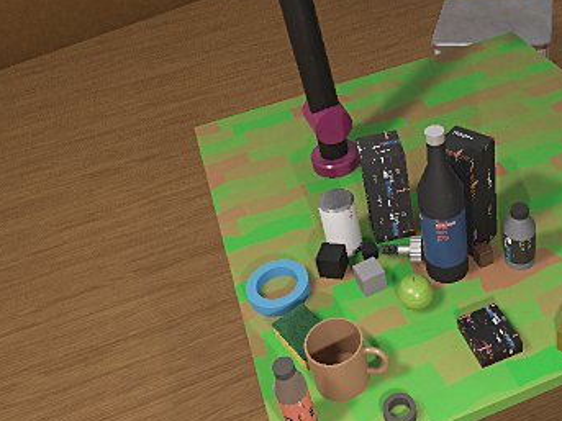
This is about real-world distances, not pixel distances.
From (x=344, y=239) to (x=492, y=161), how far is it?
30.3cm

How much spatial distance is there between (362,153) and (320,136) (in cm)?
22.6

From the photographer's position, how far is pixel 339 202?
1196 millimetres

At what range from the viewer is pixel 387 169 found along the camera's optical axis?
1.157 metres

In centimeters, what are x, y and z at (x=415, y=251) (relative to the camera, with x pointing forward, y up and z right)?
(118.1, -7.3, 23.7)

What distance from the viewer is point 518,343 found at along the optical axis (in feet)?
3.312

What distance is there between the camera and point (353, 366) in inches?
39.28

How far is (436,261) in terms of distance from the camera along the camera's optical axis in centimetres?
113.3

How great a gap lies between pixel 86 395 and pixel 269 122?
1.060 m

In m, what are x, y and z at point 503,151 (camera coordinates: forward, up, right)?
(1.390, 0.124, 0.476)

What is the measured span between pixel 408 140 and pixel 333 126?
221mm

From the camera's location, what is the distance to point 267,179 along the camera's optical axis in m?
1.495

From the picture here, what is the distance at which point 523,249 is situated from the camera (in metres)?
1.110

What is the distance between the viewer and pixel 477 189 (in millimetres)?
1100

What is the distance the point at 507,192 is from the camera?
129.4cm

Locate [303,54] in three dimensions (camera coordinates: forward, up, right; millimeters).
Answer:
(1272, 299, 43)
